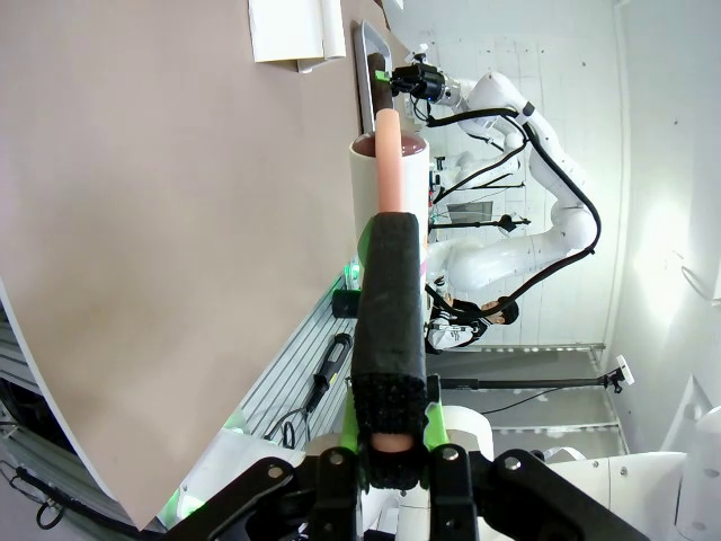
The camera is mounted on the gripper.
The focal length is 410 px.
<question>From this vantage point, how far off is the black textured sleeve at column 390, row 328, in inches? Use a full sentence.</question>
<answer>The camera sees the black textured sleeve at column 390, row 328 at a depth of 4.2 in.</answer>
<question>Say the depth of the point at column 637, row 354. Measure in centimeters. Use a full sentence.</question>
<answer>Seen from the camera, the point at column 637, row 354 lies at a depth of 301.0 cm.</answer>
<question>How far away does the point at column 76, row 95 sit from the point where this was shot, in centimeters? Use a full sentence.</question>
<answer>The z-distance from the camera to the point at column 76, row 95 is 19.8 cm.</answer>
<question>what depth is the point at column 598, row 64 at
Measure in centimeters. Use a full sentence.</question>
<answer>The range from the camera to the point at column 598, row 64 is 291.1 cm.</answer>
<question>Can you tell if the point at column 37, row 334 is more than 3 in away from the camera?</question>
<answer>yep</answer>
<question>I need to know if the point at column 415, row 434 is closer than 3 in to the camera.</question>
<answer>nope</answer>
